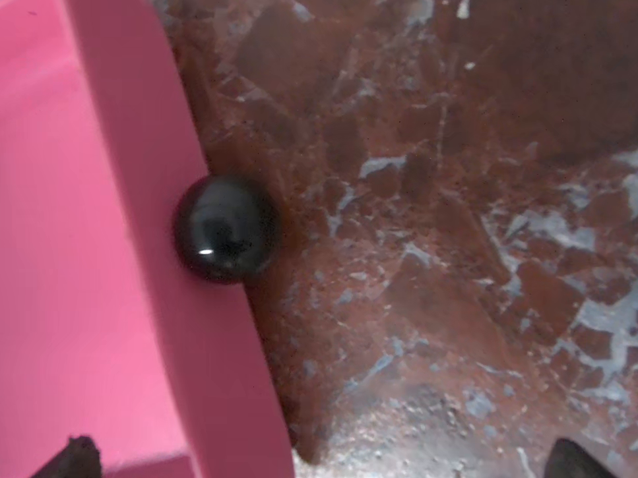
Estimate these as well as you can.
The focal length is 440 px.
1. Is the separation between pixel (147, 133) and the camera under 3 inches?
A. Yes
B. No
B. No
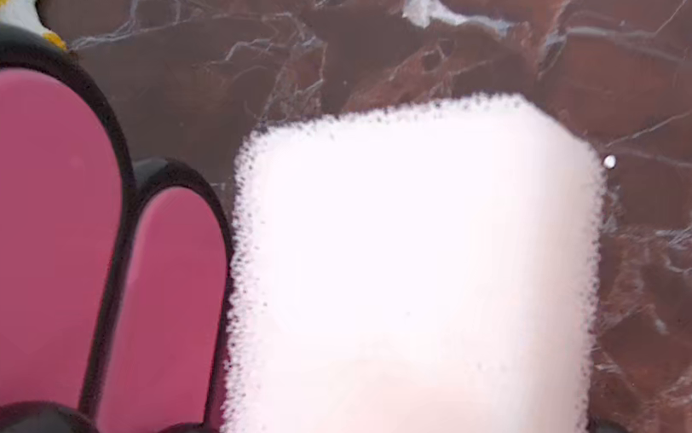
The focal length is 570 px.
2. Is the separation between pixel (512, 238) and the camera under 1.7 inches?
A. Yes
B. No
B. No
